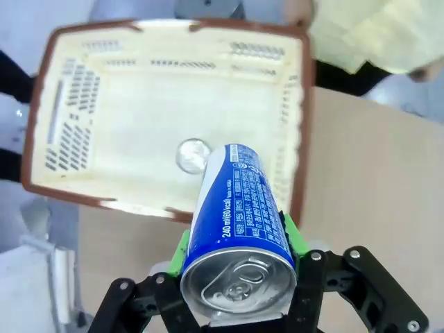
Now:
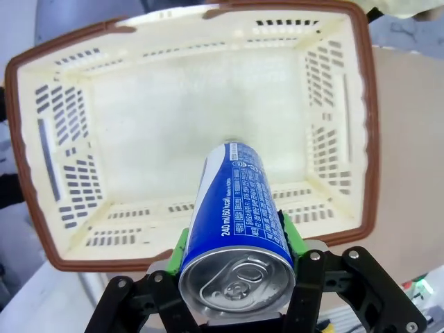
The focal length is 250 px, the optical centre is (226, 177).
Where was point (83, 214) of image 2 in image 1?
[64, 168]
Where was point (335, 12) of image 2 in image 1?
[290, 38]
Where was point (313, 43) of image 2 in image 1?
[285, 76]
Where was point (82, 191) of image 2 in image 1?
[70, 151]
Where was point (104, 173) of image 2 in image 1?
[94, 150]
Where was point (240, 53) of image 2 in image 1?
[230, 80]
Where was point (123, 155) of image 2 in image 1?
[114, 140]
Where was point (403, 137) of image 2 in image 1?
[372, 186]
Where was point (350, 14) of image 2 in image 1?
[301, 41]
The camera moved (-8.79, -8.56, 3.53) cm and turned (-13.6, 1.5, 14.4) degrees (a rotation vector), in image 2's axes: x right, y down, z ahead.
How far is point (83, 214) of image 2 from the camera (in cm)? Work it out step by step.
Same point in image 1: (64, 168)
Lens distortion: too large to triangulate
Depth by eye ≈ 33.2 cm
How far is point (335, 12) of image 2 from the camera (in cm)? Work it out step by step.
Same point in image 1: (290, 38)
Lens distortion: too large to triangulate
Depth by eye ≈ 18.9 cm
